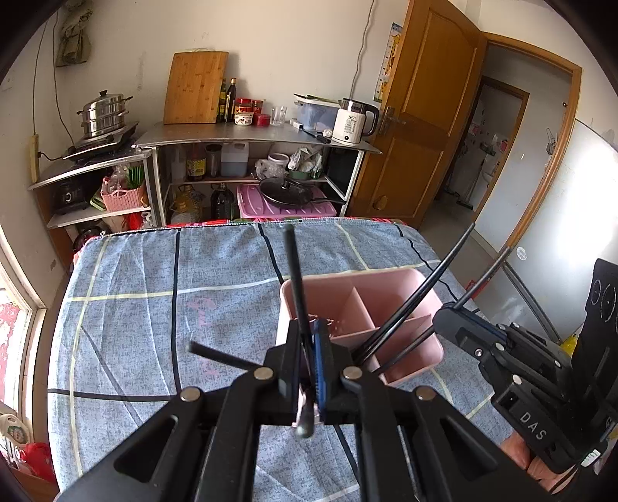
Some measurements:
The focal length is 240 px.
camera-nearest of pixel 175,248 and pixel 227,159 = pixel 175,248
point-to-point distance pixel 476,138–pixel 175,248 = 157 inches
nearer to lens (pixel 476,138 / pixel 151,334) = pixel 151,334
